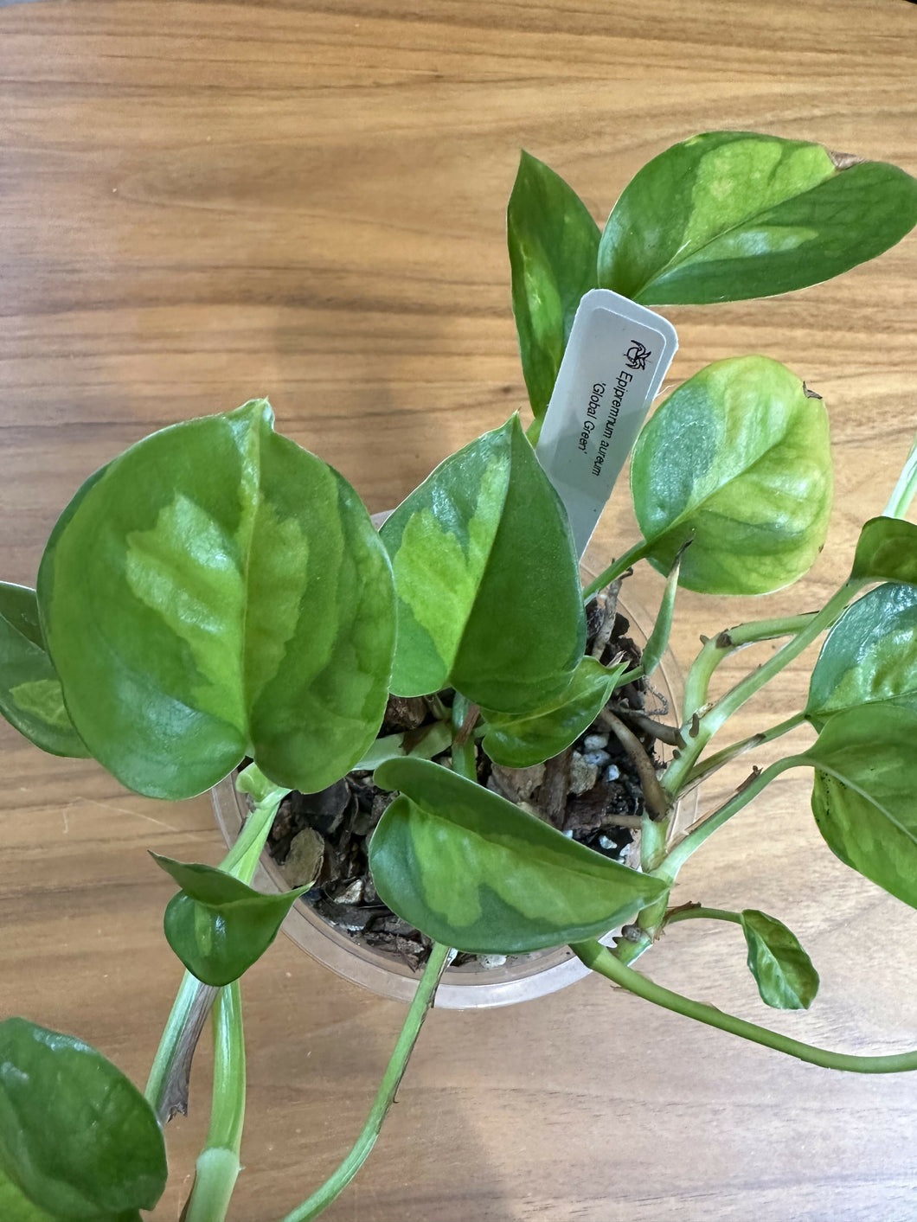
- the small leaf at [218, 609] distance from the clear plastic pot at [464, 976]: 15.7 cm.
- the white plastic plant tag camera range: 31.3 cm.
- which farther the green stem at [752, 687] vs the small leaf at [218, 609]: The green stem.
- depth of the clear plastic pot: 38.2 cm.
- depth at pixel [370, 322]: 48.0 cm.
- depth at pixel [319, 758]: 26.9 cm.
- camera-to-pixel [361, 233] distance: 48.6 cm.
